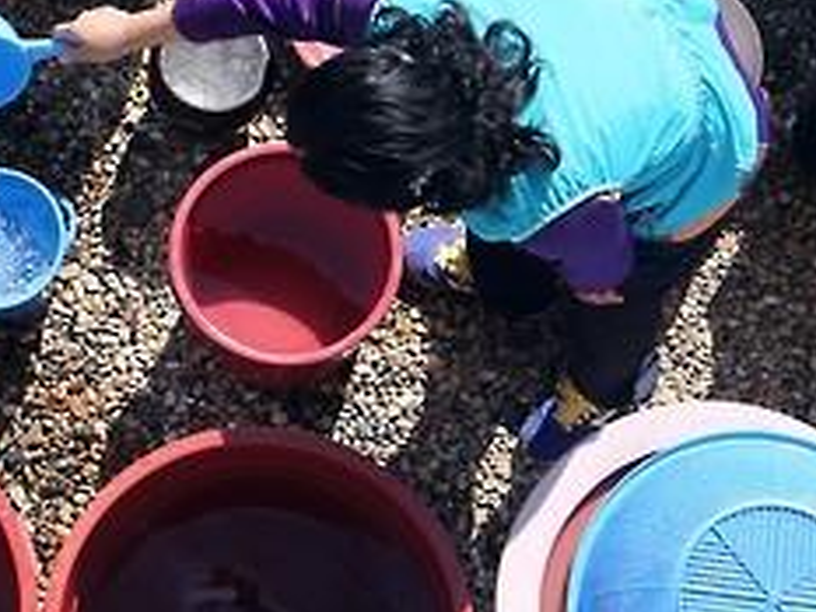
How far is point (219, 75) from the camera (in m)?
3.240
